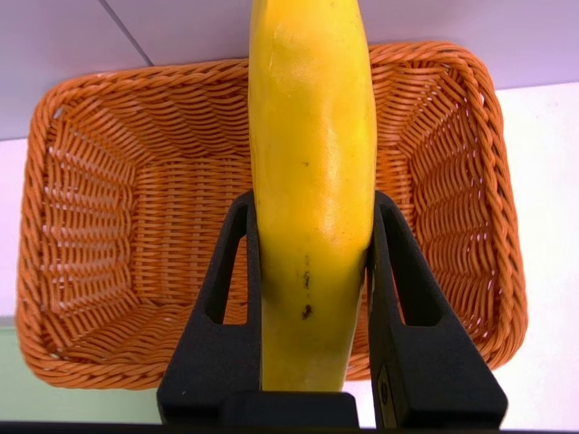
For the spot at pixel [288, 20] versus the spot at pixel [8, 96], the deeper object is the spot at pixel [8, 96].
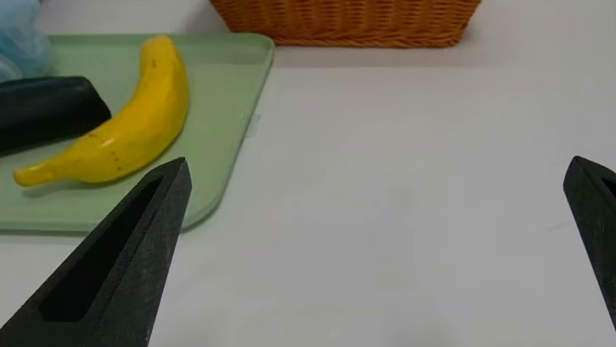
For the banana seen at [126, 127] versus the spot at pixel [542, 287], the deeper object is the banana seen at [126, 127].
